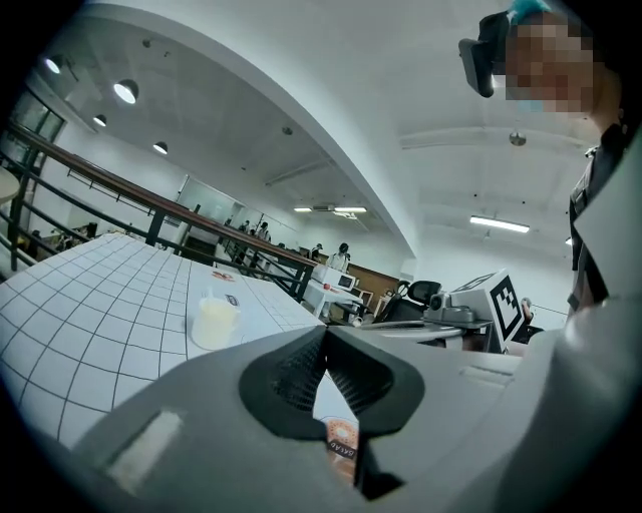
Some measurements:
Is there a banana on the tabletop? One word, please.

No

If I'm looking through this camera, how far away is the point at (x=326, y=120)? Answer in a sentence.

From the lens, the point at (x=326, y=120) is about 3.6 feet away.

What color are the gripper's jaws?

The gripper's jaws are black.

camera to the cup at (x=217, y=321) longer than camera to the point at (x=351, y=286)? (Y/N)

N

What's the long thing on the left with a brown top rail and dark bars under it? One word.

Railing

